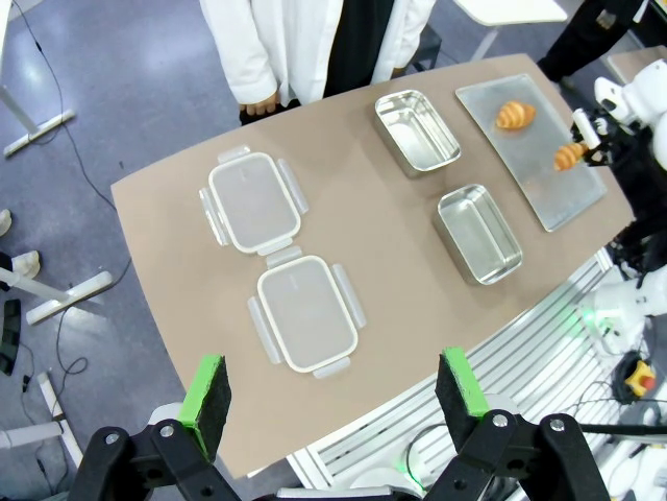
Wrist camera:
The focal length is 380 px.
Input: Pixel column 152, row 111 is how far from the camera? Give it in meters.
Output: 1.677 m.
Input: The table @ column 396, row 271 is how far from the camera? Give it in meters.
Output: 0.692 m.
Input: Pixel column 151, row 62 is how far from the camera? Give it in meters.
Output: 1.755 m.
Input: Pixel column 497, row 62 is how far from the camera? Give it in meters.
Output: 0.915 m.
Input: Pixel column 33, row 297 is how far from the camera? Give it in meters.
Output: 1.341 m.
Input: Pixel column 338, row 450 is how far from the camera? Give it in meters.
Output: 0.713 m.
